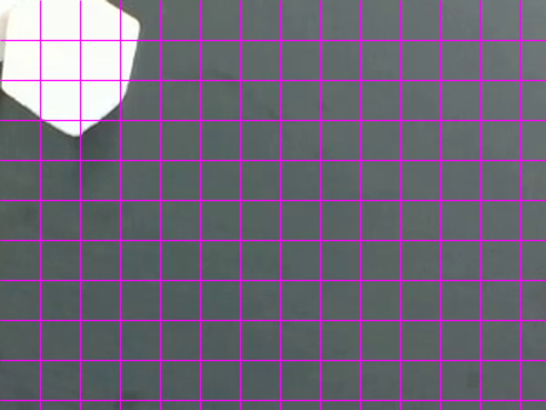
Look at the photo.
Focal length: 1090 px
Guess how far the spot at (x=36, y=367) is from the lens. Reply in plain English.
Roughly 293 millimetres from the viewpoint.
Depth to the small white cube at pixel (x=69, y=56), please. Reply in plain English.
Estimated at 329 millimetres.
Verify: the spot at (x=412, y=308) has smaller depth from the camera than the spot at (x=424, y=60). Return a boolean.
true
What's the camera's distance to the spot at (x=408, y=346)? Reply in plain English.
333 millimetres from the camera.
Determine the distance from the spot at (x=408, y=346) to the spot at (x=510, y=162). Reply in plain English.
Just about 96 millimetres.
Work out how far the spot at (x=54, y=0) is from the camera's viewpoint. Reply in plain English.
Roughly 336 millimetres from the viewpoint.
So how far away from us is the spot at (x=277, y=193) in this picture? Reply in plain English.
358 millimetres.
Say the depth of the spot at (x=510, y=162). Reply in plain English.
The depth is 397 millimetres.
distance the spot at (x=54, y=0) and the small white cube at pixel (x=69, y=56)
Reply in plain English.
Estimated: 21 millimetres.
